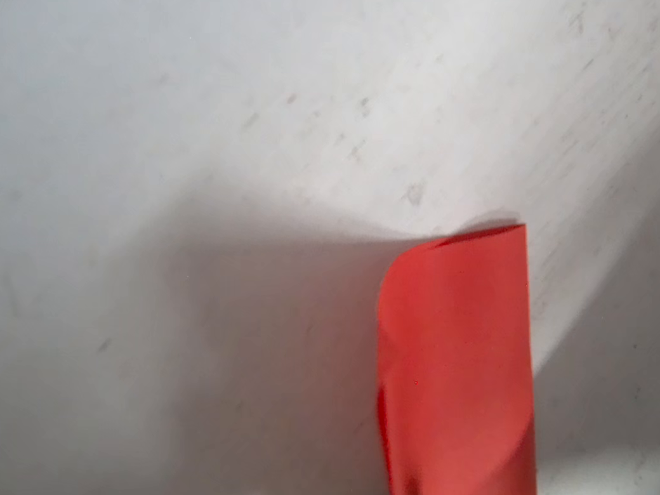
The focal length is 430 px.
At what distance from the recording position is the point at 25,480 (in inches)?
3.01

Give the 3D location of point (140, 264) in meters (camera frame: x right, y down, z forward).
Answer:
(-0.028, 0.003, 0.074)

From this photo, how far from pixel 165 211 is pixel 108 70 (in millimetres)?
19

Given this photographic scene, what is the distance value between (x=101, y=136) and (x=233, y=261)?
0.02m

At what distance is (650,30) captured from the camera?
3.48 inches

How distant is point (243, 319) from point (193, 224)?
0.057 feet

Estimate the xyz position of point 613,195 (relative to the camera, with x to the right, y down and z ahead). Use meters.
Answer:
(0.069, -0.012, 0.093)

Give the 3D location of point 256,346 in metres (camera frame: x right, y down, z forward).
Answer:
(-0.013, 0.017, 0.081)

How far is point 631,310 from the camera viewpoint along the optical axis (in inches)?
3.99

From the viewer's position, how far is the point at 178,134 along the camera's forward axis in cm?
7.2

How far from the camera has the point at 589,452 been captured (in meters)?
0.11

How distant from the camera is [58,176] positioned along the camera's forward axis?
2.77 inches

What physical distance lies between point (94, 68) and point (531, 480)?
0.12m

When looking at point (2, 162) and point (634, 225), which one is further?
point (634, 225)

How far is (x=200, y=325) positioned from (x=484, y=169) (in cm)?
6.0

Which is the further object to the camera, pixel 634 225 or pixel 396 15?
pixel 634 225

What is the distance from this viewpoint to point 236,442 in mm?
84

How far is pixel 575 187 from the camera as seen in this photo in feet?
0.30

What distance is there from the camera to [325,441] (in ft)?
0.29

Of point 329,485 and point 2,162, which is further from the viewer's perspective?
point 329,485

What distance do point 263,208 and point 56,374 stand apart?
4.0 centimetres
